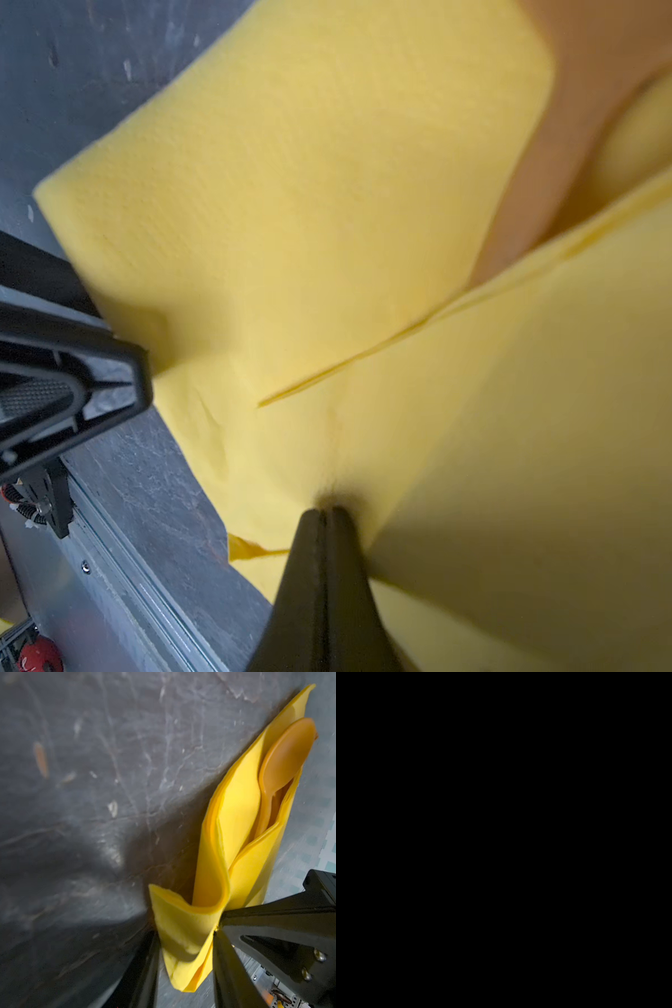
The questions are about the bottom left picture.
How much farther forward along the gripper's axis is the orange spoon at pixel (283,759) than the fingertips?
0.065 m

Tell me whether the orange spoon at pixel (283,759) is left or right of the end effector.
right

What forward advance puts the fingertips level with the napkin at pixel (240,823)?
0.051 m

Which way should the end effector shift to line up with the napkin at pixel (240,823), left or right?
right

